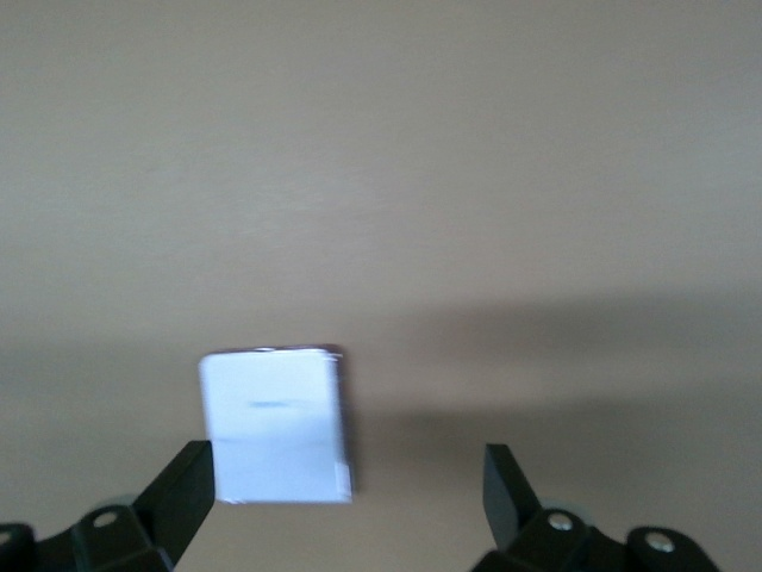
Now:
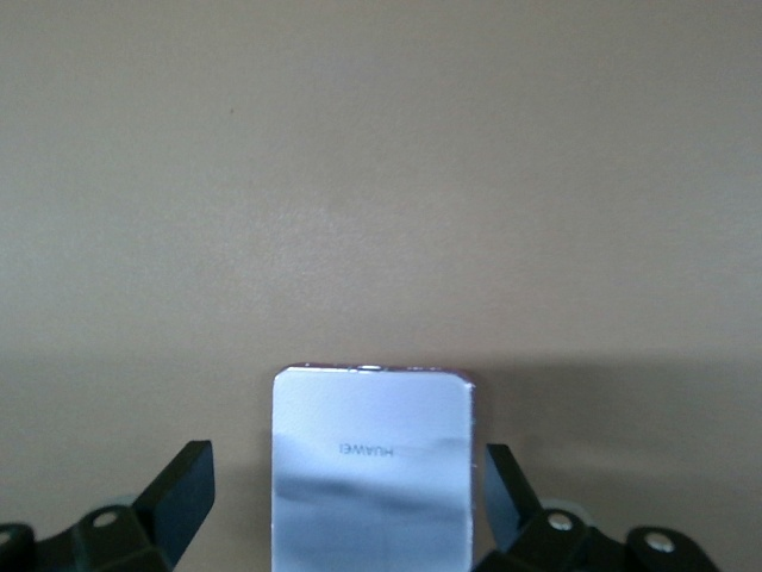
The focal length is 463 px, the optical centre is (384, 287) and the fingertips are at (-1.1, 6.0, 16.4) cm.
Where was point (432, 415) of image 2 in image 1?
[308, 378]
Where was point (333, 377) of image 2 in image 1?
[239, 358]
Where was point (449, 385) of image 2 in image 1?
[317, 357]
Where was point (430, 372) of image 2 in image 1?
[304, 349]
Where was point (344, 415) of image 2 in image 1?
[249, 383]
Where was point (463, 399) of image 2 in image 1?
[327, 366]
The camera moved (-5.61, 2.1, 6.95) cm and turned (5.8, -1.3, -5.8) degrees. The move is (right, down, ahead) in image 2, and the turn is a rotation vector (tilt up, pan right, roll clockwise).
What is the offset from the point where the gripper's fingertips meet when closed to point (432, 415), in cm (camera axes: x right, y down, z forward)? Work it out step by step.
Match in image 1: (308, 378)
Lens distortion: small
Corrected for the turn = (308, 378) rotated by (-5.8, 1.3, 5.8) degrees = (306, 419)
Disparity in x = 306 − 432 = -126 px
Pixels from centre = 306 − 384 = -78 px
Depth = (focal length × move right − pixels from centre × move ahead) ÷ disparity = (463 × (-5.61) − (-78) × 6.95) ÷ (-126) = (-2597.43 − (-542.1)) ÷ (-126) = -2055.33 ÷ (-126) = 16.3 cm
Right of the camera = (x − centre x) × depth ÷ focal length = (432 − 384) × 16.3 ÷ 463 = 1.7 cm
Down from the camera = (y − centre y) × depth ÷ focal length = (415 − 287) × 16.3 ÷ 463 = 4.5 cm
From the fingertips = (right, down, depth) − fingertips = (1.7, 4.5, 16.3) − (-1.1, 6.0, 16.4) = (2.8, -1.5, -0.1) cm
Would the fingertips close on that exact spot? maybe
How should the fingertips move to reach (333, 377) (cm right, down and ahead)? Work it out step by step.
Match in image 1: (239, 358)
Lens distortion: small
Corrected for the turn = (239, 358) rotated by (-5.8, 1.3, 5.8) degrees = (239, 391)
Disparity in x = 239 − 333 = -94 px
Pixels from centre = 239 − 384 = -145 px
Depth = (focal length × move right − pixels from centre × move ahead) ÷ disparity = (463 × (-5.61) − (-145) × 6.95) ÷ (-94) = (-2597.43 − (-1007.75)) ÷ (-94) = -1589.68 ÷ (-94) = 16.9 cm
Right of the camera = (x − centre x) × depth ÷ focal length = (333 − 384) × 16.9 ÷ 463 = -1.9 cm
Down from the camera = (y − centre y) × depth ÷ focal length = (377 − 287) × 16.9 ÷ 463 = 3.3 cm
From the fingertips = (right, down, depth) − fingertips = (-1.9, 3.3, 16.9) − (-1.1, 6.0, 16.4) = (-0.8, -2.7, 0.5) cm
Would the fingertips close on that exact spot? no
